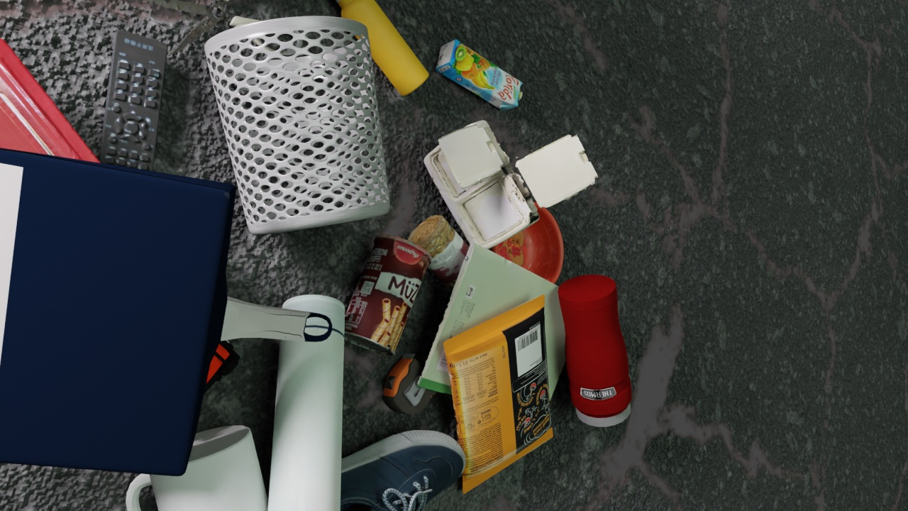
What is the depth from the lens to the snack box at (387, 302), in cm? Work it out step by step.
Edge pixels: (405, 239), (363, 346)
Actual size parallel to the image plane ≈ 13.0 cm
Apparent size = √((405 - 363)² + (346 - 239)²) = 115 px
Focal length ≈ 650 px
Distance = focal length × actual size / apparent size = 650 × 13.0 / 115 = 73.5 cm
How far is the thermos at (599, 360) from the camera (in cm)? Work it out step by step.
Edge pixels: (585, 274), (607, 426)
Actual size parallel to the image plane ≈ 21.2 cm
Apparent size = √((607 - 585)² + (426 - 274)²) = 154 px
Distance = focal length × actual size / apparent size = 650 × 21.2 / 154 = 89.5 cm
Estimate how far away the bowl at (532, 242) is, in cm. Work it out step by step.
Edge pixels: (491, 248), (556, 282)
Actual size parallel to the image plane ≈ 10.0 cm
Apparent size = √((556 - 491)² + (282 - 248)²) = 73 px
Distance = focal length × actual size / apparent size = 650 × 10.0 / 73 = 89.0 cm
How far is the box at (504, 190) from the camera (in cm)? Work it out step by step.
Edge pixels: (448, 208), (576, 135)
Actual size parallel to the image plane ≈ 16.8 cm
Apparent size = √((576 - 448)² + (208 - 135)²) = 147 px
Distance = focal length × actual size / apparent size = 650 × 16.8 / 147 = 74.3 cm
